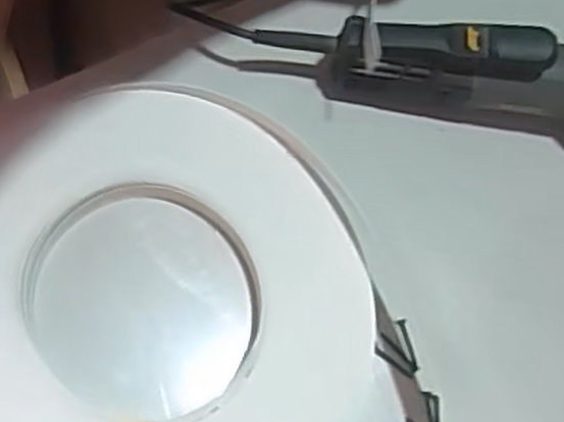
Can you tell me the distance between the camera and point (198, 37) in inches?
24.57

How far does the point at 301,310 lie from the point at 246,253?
0.054 metres

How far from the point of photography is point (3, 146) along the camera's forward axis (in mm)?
557

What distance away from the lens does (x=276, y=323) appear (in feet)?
1.809

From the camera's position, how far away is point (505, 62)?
58.2 centimetres

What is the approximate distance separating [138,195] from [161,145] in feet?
0.136

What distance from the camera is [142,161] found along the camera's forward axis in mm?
558

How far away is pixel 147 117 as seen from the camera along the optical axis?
567mm

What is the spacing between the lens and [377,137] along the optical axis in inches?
25.03

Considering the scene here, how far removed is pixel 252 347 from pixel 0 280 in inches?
7.06

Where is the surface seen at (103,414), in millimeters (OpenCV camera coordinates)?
(-117, 132, 500)

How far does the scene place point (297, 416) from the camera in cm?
54.0

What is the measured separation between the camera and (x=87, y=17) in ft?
2.566

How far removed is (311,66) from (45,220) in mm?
252

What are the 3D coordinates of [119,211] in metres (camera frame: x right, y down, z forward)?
(-0.118, 0.001, 0.549)

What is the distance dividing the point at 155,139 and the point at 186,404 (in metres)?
0.189

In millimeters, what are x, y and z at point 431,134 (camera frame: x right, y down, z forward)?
(115, -63, 642)
